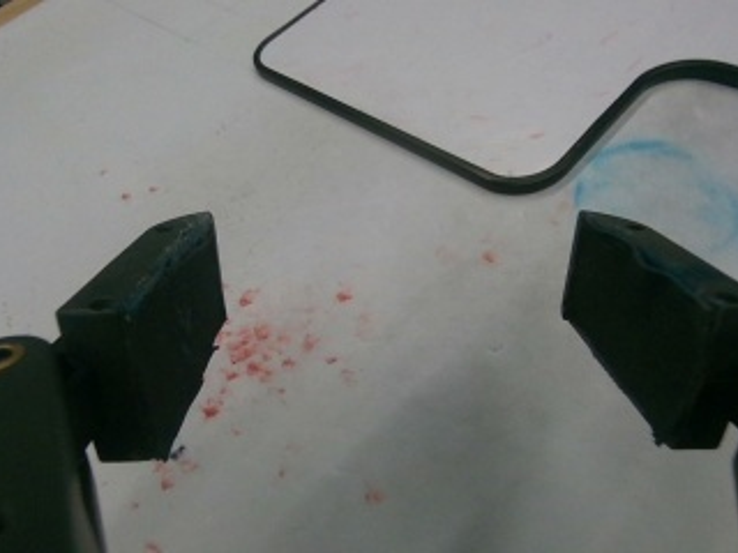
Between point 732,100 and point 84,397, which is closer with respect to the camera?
point 84,397

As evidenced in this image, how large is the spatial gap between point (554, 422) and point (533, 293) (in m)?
0.036

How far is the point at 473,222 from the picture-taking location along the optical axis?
158 millimetres

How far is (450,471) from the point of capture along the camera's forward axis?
0.120 m

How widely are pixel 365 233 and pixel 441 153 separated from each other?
0.130ft

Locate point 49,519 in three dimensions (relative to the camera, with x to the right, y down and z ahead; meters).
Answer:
(-0.030, 0.023, 0.046)

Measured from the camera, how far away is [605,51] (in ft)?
0.604

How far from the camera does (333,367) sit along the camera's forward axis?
0.141 metres

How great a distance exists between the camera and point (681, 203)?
147mm

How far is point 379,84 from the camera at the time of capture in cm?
20.2

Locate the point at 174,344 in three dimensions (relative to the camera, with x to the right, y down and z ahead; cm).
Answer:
(-3.3, 1.1, 8.3)

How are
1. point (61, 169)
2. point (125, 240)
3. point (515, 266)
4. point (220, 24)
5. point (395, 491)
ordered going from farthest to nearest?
point (220, 24)
point (61, 169)
point (125, 240)
point (515, 266)
point (395, 491)

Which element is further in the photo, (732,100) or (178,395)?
(732,100)

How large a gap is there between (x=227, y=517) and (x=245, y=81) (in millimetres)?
184

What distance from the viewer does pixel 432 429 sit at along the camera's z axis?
126 millimetres

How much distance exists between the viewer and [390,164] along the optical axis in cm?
17.9

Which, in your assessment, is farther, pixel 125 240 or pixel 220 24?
pixel 220 24

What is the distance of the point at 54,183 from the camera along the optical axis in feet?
0.708

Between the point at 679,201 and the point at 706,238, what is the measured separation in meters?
0.014

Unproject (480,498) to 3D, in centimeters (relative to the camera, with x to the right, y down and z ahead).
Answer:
(2.6, 5.1, 11.5)

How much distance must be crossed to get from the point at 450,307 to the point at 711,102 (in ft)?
0.376

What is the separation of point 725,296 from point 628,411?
0.056 meters

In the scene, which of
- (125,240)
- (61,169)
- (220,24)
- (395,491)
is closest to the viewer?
(395,491)
